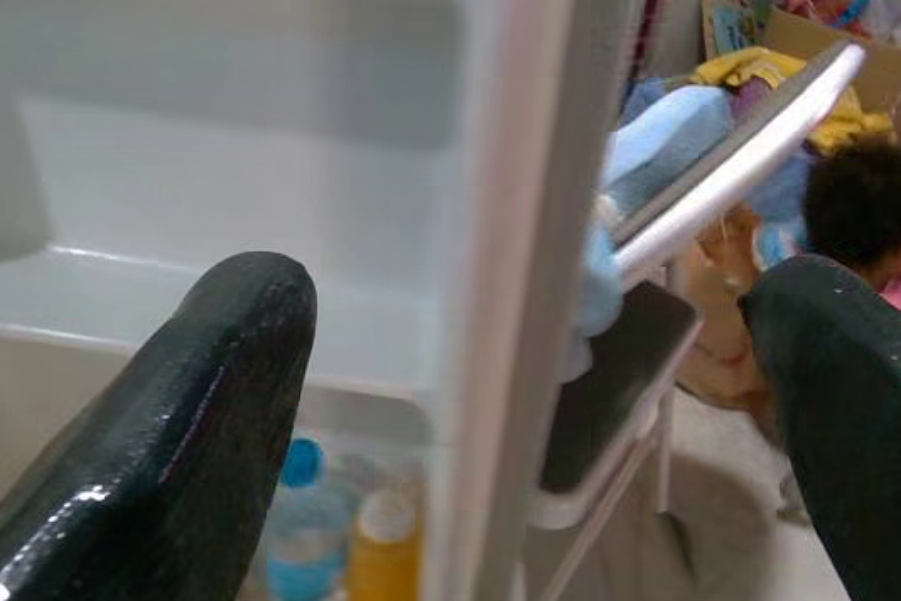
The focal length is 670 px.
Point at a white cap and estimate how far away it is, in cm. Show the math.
Location: (387, 515)
Opposite edges: (386, 490), (386, 542)
Size in pixels = 542 - 490 = 52 px
True size ≈ 3.3 cm
Distance from the camera = focal length × true size / size in pixels = 670 × 3.3 / 52 = 42.5 cm
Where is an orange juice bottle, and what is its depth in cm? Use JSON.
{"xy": [383, 563], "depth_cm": 44.6}
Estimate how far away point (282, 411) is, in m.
0.088
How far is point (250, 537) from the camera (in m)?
0.079
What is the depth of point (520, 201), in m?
0.244
